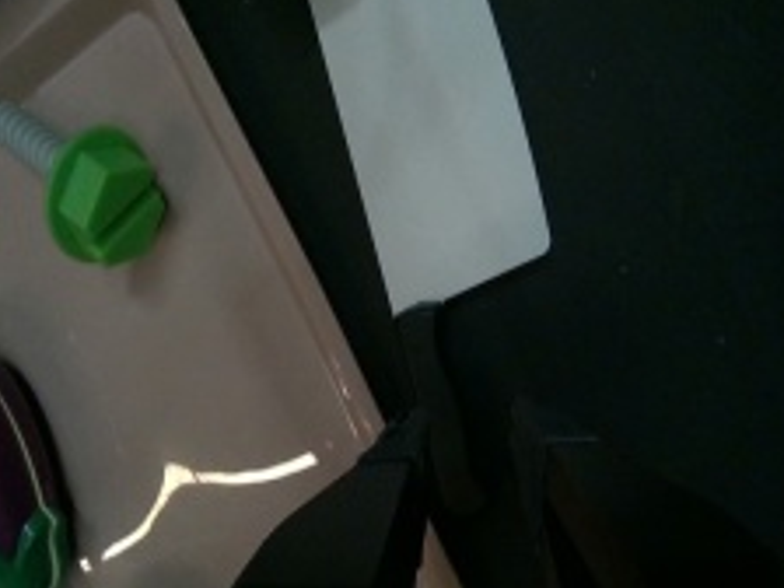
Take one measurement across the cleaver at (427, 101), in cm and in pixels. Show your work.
Real size ≈ 5.6 cm
Edges: (345, 124), (507, 80)
Size in the image = √((507 - 345)² + (124 - 80)²) = 168 px
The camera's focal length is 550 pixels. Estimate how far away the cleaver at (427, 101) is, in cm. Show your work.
Depth = focal length · real size / size in the image = 550 · 5.6 / 168 = 18.3 cm
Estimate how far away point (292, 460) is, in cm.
19.8
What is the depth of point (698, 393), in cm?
18.7
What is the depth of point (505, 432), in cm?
19.4
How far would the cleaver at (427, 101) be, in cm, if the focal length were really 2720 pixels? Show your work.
Depth = focal length · real size / size in the image = 2720 · 5.6 / 168 = 90.7 cm
